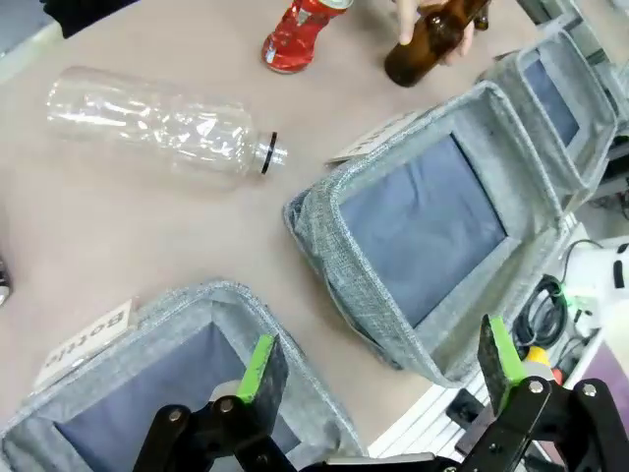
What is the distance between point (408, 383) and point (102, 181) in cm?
39.3

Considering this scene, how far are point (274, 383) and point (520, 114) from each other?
483 millimetres

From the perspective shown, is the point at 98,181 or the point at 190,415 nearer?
the point at 190,415

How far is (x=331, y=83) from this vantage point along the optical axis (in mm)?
397

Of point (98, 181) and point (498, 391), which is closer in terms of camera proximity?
point (498, 391)

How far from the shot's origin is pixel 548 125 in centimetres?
39.3

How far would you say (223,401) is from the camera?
0.096 m

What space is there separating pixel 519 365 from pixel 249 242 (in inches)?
11.15

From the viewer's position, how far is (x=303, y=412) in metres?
0.323

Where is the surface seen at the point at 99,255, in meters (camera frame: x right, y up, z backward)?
(-0.206, -0.013, -0.300)

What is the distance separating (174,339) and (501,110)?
1.439 ft

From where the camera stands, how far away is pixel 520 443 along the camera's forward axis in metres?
0.065

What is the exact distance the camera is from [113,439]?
0.901ft

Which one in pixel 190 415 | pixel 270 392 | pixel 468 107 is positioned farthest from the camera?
pixel 468 107

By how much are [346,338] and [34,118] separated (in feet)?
1.387

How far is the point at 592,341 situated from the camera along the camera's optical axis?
62.9 centimetres

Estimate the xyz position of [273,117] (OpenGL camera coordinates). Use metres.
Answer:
(-0.044, 0.134, -0.370)

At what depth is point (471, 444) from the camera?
0.462 meters

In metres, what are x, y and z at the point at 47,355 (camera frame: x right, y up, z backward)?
(-0.264, -0.113, -0.269)

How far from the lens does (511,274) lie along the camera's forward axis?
0.382m

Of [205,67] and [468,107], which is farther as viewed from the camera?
[468,107]

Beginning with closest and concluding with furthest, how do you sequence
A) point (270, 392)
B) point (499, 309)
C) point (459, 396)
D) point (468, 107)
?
point (270, 392) → point (499, 309) → point (468, 107) → point (459, 396)

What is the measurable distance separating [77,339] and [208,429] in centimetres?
26.1
